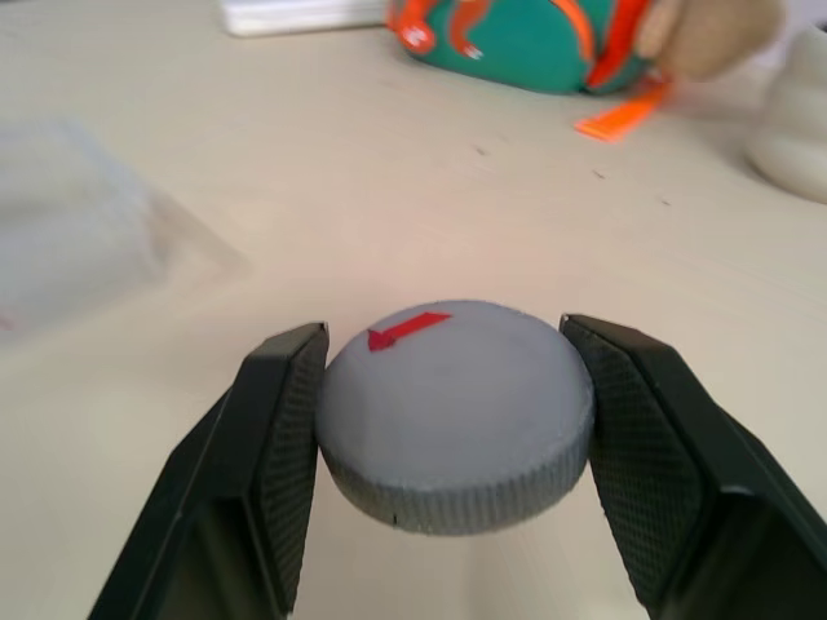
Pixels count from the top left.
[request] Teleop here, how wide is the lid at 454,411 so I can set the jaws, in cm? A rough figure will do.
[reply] Approx. 4 centimeters
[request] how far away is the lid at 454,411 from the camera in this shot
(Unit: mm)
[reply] Approx. 78 millimeters
